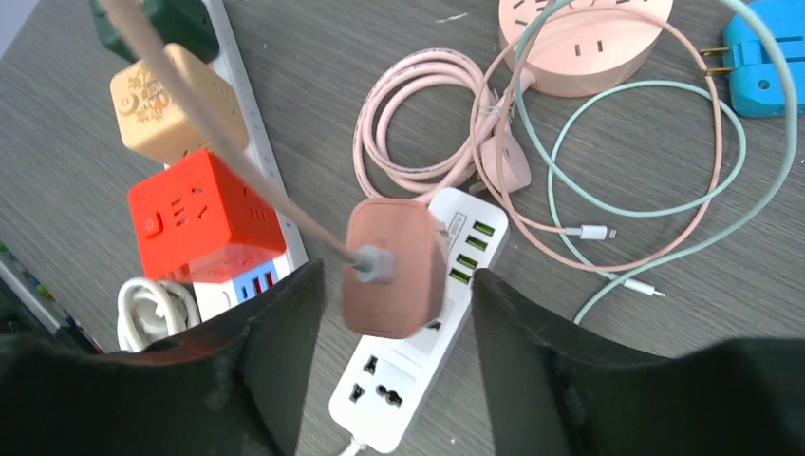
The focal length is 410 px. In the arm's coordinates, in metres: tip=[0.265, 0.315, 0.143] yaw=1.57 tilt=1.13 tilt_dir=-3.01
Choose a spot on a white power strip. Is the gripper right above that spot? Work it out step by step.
White power strip: pixel (392, 370)
Where the gripper would land: (396, 275)
Gap right in the picture ≈ -0.032 m
Gap up in the picture ≈ -0.044 m
Picture right, in the arm's axes = (cos(yaw), sin(yaw)) = (cos(1.57), sin(1.57)) = (0.001, 1.000)
Picture up, in the arm's axes = (-sin(yaw), cos(yaw)) = (-1.000, 0.001)
Move = gap right * picture right + gap up * picture up = -0.032 * (0.001, 1.000) + (-0.044) * (-1.000, 0.001) = (0.044, -0.032) m
Goal = tip + move = (0.265, 0.315) + (0.044, -0.032) = (0.309, 0.283) m
Distance to move = sqrt(0.044^2 + (-0.032)^2) = 0.054 m
Lined up (within 0.02 m)? 0.054 >= 0.02, so no
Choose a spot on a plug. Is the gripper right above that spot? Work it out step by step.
Plug: pixel (392, 304)
Where the gripper would land: (396, 275)
Gap right in the picture ≈ 0.000 m
Gap up in the picture ≈ -0.010 m
Picture right, in the arm's axes = (cos(yaw), sin(yaw)) = (cos(1.57), sin(1.57)) = (0.001, 1.000)
Picture up, in the arm's axes = (-sin(yaw), cos(yaw)) = (-1.000, 0.001)
Move = gap right * picture right + gap up * picture up = 0.000 * (0.001, 1.000) + (-0.010) * (-1.000, 0.001) = (0.010, 0.000) m
Goal = tip + move = (0.265, 0.315) + (0.010, 0.000) = (0.275, 0.315) m
Distance to move = sqrt(0.010^2 + 0.000^2) = 0.010 m
Lined up (within 0.02 m)? 0.010 < 0.02, so yes
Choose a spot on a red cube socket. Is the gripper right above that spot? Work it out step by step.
Red cube socket: pixel (208, 233)
Where the gripper would land: (396, 275)
Gap right in the picture ≈ -0.118 m
Gap up in the picture ≈ 0.031 m
Picture right, in the arm's axes = (cos(yaw), sin(yaw)) = (cos(1.57), sin(1.57)) = (0.001, 1.000)
Picture up, in the arm's axes = (-sin(yaw), cos(yaw)) = (-1.000, 0.001)
Move = gap right * picture right + gap up * picture up = -0.118 * (0.001, 1.000) + 0.031 * (-1.000, 0.001) = (-0.031, -0.118) m
Goal = tip + move = (0.265, 0.315) + (-0.031, -0.118) = (0.234, 0.197) m
Distance to move = sqrt((-0.031)^2 + (-0.118)^2) = 0.122 m
Lined up (within 0.02 m)? 0.122 >= 0.02, so no
